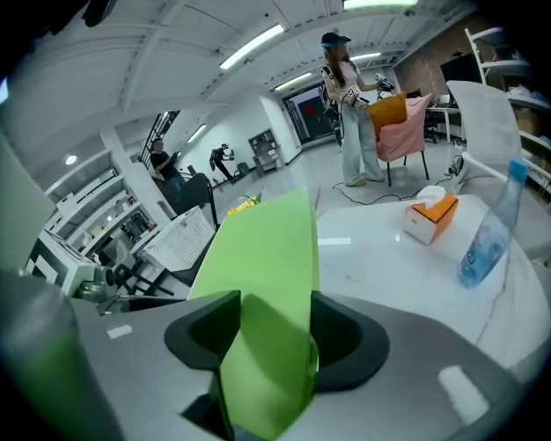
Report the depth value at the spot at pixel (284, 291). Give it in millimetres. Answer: I'd say 103 mm.
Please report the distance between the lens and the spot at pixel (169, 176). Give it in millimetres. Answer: Roughly 2141 mm.
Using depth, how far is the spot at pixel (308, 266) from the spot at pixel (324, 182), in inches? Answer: 76.1 in
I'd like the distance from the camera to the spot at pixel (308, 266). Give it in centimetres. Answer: About 10.7 cm from the camera.
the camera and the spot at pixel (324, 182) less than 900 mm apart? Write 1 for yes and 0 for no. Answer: 0
